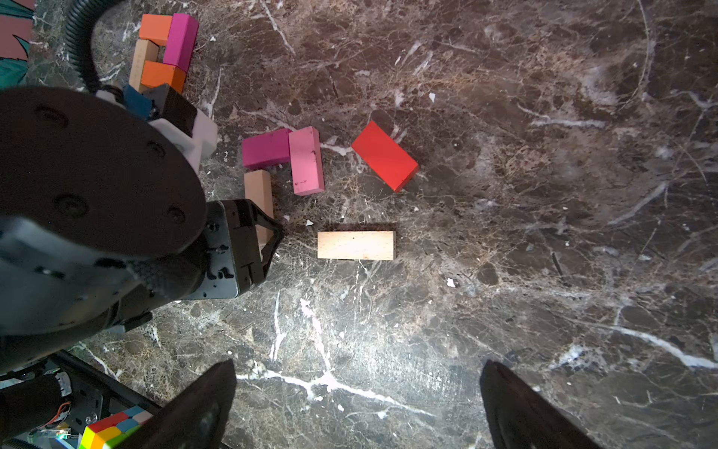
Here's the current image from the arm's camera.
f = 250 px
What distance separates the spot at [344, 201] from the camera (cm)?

Its depth is about 25.7 centimeters.

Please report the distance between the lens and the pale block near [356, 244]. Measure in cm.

About 23.6 centimeters.

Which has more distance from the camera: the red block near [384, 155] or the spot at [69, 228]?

The red block near [384, 155], by depth.

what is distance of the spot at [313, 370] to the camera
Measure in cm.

26.1 centimeters from the camera.

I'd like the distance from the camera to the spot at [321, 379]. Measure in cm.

That's 25.8 centimeters.

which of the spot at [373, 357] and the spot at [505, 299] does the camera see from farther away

Farther: the spot at [373, 357]

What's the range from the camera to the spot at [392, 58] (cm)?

24.4 centimeters, roughly.

